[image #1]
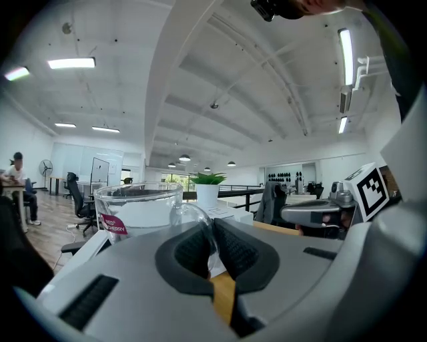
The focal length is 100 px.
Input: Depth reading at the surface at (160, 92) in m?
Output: 1.00
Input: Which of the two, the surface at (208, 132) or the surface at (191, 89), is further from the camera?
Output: surface at (208, 132)
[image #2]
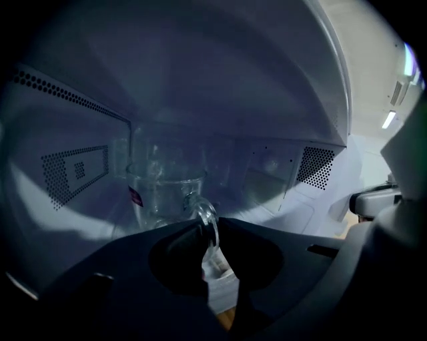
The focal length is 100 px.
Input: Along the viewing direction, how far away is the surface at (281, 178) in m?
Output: 0.17
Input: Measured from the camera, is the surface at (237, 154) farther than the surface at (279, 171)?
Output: Yes.
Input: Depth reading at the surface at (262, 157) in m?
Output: 0.22
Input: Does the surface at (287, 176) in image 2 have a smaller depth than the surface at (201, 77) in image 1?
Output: Yes.
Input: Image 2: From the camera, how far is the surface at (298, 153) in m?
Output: 0.14
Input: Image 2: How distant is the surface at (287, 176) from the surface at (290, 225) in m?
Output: 0.09
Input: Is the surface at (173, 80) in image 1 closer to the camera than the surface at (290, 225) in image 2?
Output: No.
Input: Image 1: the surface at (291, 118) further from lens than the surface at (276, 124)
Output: No.
